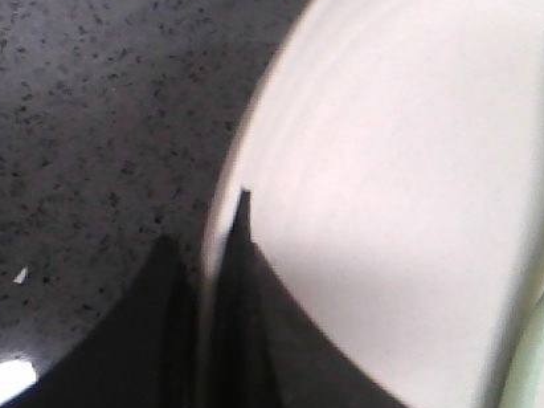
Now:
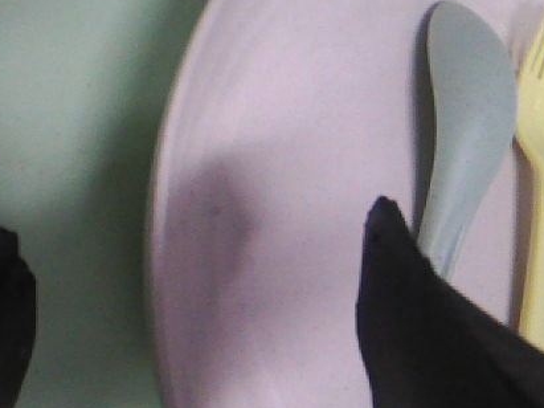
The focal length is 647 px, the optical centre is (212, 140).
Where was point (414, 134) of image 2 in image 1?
out of view
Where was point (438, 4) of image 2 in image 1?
out of view
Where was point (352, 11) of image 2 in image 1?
out of view
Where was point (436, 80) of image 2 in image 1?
out of view
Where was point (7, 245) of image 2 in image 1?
on the gripper
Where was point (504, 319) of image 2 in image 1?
out of view
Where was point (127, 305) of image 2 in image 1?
out of view
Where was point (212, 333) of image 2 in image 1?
out of view
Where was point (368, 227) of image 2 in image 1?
on the gripper
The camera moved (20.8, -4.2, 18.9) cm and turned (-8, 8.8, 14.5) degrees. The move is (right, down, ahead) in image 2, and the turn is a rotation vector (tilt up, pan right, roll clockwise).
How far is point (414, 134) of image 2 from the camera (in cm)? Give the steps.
Same point in image 1: out of view, so can't triangulate
Estimated depth ≈ 19.8 cm
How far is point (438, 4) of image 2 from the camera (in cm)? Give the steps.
Same point in image 1: out of view, so can't triangulate
Estimated depth ≈ 20.4 cm
